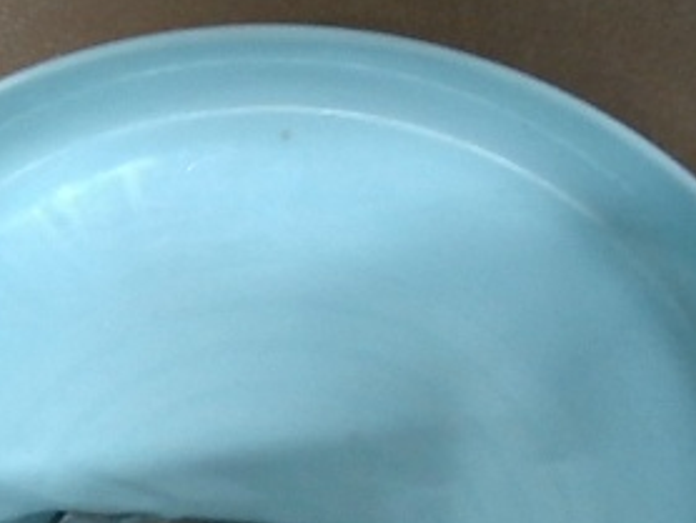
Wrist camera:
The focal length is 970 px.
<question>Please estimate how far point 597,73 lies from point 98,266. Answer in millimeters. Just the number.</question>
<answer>81</answer>
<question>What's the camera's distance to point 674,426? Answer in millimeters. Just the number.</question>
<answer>153</answer>
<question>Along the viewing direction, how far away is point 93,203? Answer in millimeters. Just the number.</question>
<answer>140</answer>
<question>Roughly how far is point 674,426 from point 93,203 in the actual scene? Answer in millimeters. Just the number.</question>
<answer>95</answer>
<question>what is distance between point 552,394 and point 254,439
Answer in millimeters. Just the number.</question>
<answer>47</answer>
